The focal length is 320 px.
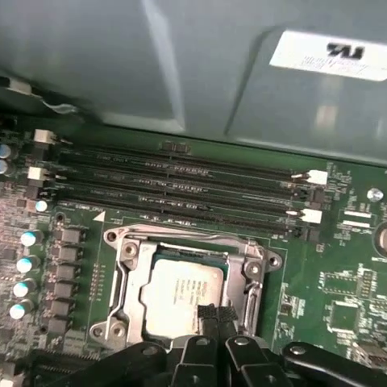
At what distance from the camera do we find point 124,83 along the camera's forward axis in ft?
0.421

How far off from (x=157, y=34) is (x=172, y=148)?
10.8cm

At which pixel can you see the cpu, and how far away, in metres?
(181, 289), 0.177 metres

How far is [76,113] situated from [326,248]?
0.534 ft

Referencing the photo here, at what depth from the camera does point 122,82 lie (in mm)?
128

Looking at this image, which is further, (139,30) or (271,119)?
(271,119)

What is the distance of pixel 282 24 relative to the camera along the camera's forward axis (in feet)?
0.215

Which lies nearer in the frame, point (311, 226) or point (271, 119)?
point (271, 119)

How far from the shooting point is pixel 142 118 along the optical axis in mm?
182

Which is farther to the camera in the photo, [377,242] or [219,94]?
[377,242]

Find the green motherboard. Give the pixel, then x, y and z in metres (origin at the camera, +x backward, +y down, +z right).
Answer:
(343, 289), at (-0.183, 0.056, 0.087)

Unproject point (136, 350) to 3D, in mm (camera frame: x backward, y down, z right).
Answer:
(-106, 53, -19)

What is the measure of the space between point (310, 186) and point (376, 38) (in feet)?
0.374

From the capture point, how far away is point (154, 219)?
187 mm

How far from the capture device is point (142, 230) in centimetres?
18.5

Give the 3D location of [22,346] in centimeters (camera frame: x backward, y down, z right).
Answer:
(-18.7, 9.1, -10.2)

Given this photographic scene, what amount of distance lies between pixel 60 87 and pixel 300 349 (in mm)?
146

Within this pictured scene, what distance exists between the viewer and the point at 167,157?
0.613 feet

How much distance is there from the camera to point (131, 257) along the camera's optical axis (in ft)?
0.592
